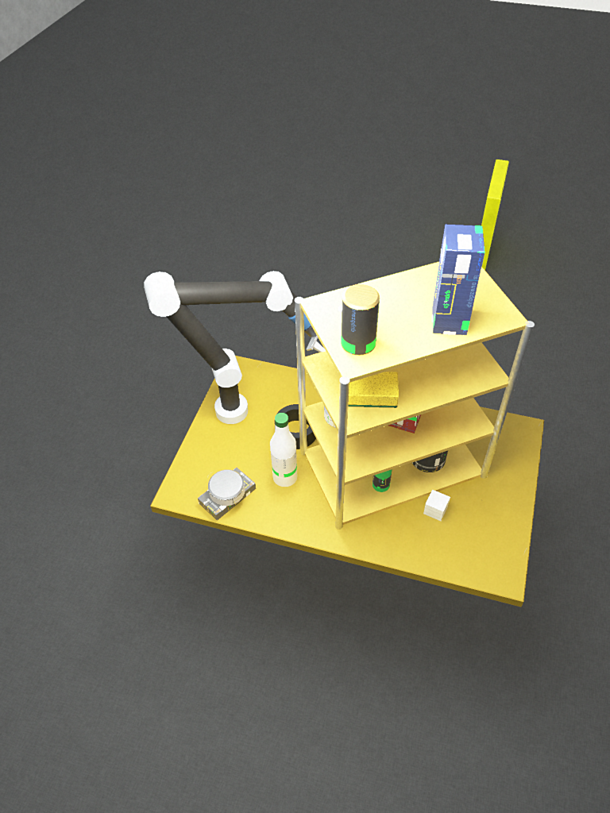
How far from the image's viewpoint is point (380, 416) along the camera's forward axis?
1.476 meters

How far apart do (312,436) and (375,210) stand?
2.042 metres

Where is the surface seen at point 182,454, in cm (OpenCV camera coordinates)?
(-31.0, 12.1, 185.0)

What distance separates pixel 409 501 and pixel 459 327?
0.537 meters

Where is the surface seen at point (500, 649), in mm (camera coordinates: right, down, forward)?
(583, 725, 2178)

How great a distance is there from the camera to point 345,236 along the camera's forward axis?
345.2 cm

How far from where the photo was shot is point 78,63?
15.115 ft

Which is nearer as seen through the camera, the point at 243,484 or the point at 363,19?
the point at 243,484

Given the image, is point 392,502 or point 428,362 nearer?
point 428,362

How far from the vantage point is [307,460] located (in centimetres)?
183.0

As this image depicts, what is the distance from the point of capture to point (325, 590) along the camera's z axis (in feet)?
7.573

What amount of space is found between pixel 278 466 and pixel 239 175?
247.5 cm

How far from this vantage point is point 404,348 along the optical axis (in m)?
1.363

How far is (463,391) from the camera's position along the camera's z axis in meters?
1.514

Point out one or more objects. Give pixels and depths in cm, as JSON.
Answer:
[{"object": "block", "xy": [436, 505], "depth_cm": 169.2}, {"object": "bottle", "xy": [283, 452], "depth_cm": 167.6}]

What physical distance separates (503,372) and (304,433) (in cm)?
49.8

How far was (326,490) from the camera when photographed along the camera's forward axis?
1.762 metres

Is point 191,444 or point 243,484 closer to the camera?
point 243,484
